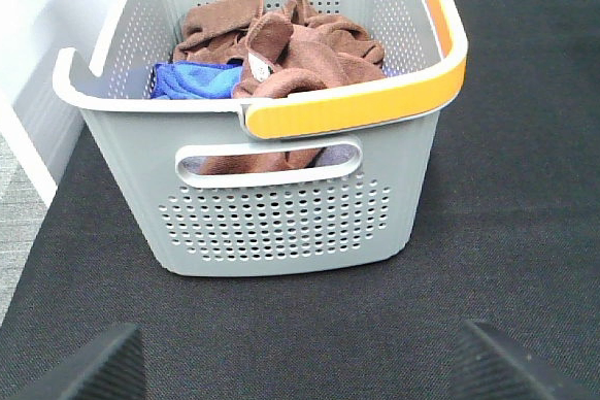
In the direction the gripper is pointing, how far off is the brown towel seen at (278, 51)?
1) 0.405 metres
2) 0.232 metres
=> 1
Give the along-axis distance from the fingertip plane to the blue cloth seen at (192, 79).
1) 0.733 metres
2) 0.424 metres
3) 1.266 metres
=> 2
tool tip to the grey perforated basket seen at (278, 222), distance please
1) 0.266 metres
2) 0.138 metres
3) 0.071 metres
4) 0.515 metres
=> 1
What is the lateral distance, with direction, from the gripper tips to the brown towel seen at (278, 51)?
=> left: 0.011 metres
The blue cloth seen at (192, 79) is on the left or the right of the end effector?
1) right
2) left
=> 2
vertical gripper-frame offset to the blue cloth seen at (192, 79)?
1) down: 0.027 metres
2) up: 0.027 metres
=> 2
